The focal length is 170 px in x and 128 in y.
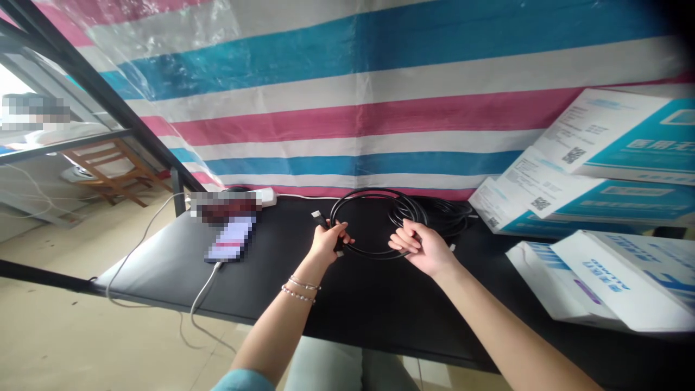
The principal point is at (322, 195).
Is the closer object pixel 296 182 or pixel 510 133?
pixel 510 133

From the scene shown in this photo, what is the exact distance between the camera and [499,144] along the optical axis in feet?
1.084

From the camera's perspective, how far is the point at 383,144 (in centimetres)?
37.4

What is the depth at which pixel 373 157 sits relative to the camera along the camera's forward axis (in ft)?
1.326

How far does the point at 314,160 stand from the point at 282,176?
13.8 cm

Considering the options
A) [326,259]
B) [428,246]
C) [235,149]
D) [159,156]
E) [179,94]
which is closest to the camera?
[428,246]

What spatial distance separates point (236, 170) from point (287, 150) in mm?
210

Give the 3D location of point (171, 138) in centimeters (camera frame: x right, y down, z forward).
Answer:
(-50.0, -24.9, 56.3)

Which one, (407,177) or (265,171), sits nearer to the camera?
(407,177)

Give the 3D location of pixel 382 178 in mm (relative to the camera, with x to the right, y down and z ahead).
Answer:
(162, -57, 456)

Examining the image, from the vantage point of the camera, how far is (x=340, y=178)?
0.475 m

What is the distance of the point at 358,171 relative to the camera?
440 mm

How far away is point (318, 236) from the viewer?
31.1 centimetres

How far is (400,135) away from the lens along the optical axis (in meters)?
0.356

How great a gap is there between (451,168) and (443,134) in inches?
4.74

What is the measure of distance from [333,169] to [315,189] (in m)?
0.117

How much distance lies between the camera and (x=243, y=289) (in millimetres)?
313

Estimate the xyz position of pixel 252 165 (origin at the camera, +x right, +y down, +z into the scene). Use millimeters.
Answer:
(-200, -114, 489)

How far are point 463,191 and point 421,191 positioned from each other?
0.366ft

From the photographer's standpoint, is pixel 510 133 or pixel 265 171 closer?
pixel 510 133

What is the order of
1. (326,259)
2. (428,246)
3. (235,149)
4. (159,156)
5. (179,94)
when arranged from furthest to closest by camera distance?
(159,156)
(235,149)
(179,94)
(326,259)
(428,246)

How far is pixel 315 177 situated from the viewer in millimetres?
491

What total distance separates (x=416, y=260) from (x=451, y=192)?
1.042ft
